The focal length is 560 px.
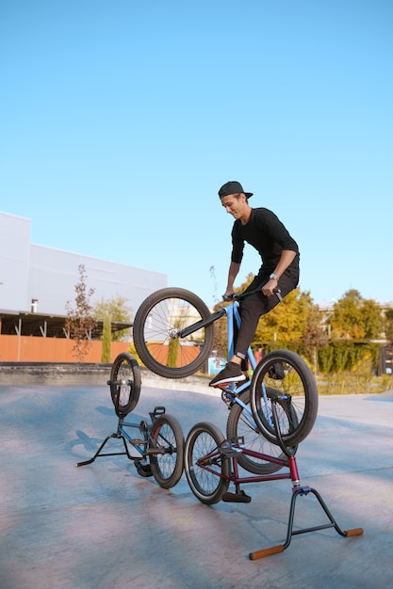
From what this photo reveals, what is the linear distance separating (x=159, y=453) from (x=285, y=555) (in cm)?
202

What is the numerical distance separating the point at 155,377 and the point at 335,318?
176 feet

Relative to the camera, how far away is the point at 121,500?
4.45 m

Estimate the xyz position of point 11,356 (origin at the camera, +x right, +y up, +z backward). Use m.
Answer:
(-11.66, -3.90, -35.16)

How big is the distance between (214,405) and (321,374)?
23.8 meters

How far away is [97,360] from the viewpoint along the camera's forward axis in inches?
1519

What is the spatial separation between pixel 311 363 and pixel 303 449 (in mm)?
25620

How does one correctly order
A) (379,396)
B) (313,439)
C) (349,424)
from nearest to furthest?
1. (313,439)
2. (349,424)
3. (379,396)

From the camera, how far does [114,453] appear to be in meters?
5.97

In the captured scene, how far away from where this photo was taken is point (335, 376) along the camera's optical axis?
22.8 meters

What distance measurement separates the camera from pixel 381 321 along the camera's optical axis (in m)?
67.8

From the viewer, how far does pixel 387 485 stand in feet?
16.3

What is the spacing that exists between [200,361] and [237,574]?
242 centimetres

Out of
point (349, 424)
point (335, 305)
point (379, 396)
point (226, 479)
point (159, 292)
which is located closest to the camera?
point (226, 479)

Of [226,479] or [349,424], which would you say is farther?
[349,424]

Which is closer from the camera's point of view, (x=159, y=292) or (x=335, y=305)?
(x=159, y=292)

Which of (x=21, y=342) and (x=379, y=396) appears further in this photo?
(x=21, y=342)

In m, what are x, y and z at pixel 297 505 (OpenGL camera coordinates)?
(0.79, -1.65, -4.34)

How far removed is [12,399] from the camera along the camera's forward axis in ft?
30.5

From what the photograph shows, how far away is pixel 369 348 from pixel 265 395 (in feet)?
109

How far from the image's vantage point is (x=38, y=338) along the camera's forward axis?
3622 centimetres

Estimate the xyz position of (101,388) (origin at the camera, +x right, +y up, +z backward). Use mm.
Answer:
(-2103, -2072, -12305)

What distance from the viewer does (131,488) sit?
4949 mm
